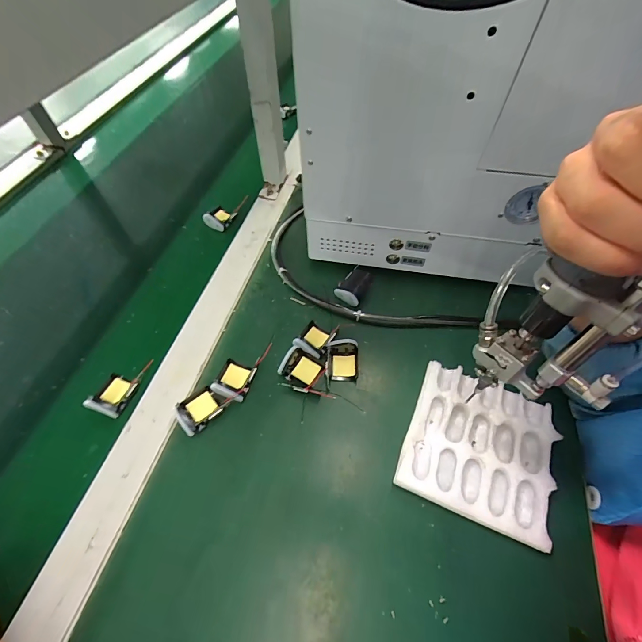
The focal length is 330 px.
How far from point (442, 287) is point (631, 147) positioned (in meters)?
0.30

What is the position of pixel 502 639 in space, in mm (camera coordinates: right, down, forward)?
(137, 241, 249)

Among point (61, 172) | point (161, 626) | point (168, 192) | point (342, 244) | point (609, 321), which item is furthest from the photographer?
point (168, 192)

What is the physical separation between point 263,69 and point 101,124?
50.8 centimetres

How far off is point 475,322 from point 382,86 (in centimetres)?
26.3

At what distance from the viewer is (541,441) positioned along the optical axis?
0.31 metres

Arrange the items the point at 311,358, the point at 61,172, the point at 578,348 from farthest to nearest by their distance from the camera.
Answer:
the point at 61,172 → the point at 311,358 → the point at 578,348

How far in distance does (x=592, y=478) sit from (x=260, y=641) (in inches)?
12.54

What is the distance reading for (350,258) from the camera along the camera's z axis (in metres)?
0.43

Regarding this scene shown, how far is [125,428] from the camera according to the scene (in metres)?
0.34

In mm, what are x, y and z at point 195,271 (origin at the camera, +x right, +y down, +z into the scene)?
(-181, -71, 475)

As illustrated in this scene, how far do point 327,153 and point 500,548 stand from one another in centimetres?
43.9

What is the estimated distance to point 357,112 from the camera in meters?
0.32

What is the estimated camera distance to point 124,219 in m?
0.85

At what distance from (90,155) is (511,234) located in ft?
2.88

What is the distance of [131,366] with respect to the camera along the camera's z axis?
15.46 inches

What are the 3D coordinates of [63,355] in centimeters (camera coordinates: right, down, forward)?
(-31.3, 4.2, 40.0)

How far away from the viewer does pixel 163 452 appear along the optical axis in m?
0.32

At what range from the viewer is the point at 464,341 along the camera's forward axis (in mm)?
387

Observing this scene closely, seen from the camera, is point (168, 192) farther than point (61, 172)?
Yes

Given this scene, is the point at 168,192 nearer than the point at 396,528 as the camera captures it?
No

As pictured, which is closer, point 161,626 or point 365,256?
point 161,626

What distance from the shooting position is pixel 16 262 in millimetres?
506
